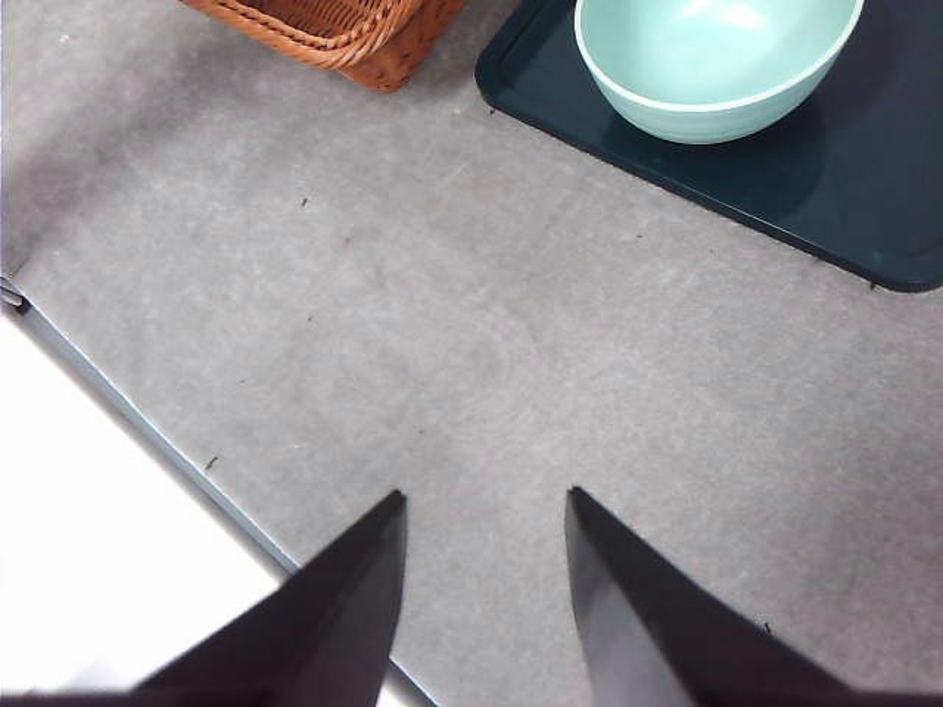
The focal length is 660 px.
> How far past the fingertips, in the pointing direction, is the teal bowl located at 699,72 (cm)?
26.7 cm or so.
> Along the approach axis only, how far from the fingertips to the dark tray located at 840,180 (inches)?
The dark tray located at 840,180 is 8.1 in ahead.
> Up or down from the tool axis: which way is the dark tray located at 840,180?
In the gripper's own frame, pointing straight at the dark tray located at 840,180 requires the gripper to move up.
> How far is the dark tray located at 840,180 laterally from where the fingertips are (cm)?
Looks like 16.1 cm to the right.
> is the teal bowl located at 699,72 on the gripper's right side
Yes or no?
yes
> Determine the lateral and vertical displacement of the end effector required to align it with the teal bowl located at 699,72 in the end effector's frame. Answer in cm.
Move 11.0 cm to the right and 8.2 cm up.
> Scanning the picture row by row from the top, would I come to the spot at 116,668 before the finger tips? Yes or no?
No.
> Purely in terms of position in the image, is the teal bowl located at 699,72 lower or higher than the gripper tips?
The teal bowl located at 699,72 is higher in the image.
